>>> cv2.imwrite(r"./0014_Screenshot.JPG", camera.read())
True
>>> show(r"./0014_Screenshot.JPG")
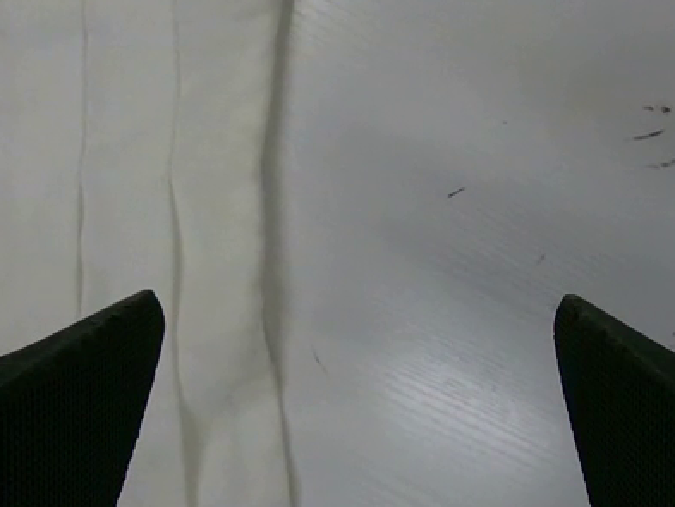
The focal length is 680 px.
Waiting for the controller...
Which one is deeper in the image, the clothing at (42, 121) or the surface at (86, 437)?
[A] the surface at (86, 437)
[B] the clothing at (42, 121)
[B] the clothing at (42, 121)
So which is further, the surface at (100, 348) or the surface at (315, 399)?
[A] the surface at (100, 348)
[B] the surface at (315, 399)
[B] the surface at (315, 399)
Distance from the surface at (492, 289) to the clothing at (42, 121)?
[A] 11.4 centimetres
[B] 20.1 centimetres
[B] 20.1 centimetres
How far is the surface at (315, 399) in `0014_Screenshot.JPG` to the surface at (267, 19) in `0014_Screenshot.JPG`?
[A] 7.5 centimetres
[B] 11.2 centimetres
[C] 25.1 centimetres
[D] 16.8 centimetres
[D] 16.8 centimetres
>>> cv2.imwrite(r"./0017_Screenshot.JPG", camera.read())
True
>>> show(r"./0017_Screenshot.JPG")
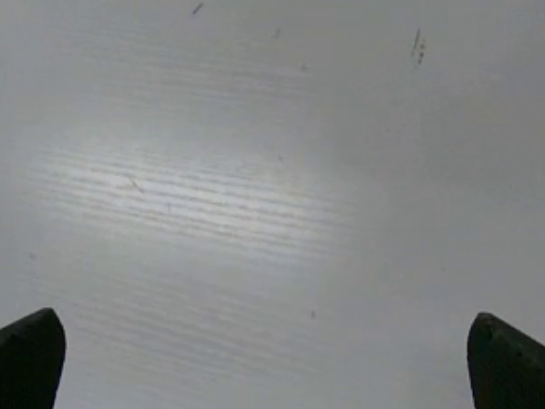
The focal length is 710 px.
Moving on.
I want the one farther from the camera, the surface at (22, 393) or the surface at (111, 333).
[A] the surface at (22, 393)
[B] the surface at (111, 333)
[B] the surface at (111, 333)
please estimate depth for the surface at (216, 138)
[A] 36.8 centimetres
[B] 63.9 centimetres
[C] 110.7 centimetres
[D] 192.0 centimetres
[A] 36.8 centimetres
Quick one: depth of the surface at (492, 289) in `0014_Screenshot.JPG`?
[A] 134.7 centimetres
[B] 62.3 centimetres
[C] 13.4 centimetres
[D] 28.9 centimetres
[D] 28.9 centimetres
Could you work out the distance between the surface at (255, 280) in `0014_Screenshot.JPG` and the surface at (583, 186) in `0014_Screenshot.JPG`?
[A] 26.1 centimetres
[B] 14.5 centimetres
[B] 14.5 centimetres
